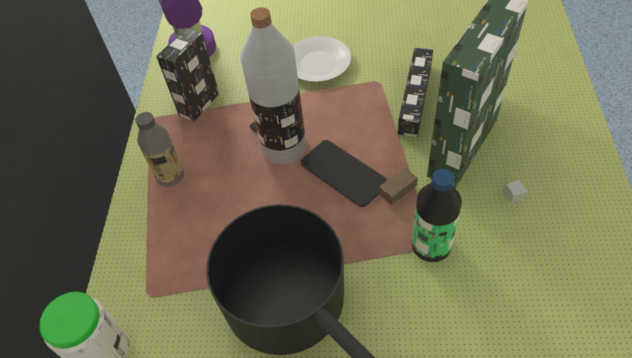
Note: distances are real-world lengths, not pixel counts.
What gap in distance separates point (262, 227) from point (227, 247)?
0.221 ft

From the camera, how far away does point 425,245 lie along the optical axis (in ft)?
3.009

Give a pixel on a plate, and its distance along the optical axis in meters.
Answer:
(321,58), 1.258 meters

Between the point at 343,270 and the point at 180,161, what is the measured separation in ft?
1.464

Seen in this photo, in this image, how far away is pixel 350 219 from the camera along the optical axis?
1.012 meters

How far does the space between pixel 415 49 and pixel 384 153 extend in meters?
0.247

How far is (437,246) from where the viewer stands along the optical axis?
90.9 centimetres

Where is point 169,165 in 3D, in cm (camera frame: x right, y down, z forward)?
(-26.2, -2.3, 104.0)

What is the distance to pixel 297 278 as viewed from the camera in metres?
0.946

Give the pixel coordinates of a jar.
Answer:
(83, 331)

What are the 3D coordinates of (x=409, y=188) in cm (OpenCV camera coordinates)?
(16.5, 1.6, 102.8)

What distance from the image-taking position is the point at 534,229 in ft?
3.205

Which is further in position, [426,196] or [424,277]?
[424,277]

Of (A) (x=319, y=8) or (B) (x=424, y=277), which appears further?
(A) (x=319, y=8)

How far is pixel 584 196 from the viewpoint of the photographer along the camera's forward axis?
3.307 feet

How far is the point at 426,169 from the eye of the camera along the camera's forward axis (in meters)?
1.066

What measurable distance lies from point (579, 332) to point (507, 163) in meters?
0.326

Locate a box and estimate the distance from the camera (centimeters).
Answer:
(397, 185), 101.6 centimeters

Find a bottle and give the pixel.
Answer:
(436,217)

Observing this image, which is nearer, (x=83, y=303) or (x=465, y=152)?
(x=83, y=303)

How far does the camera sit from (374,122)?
44.90 inches
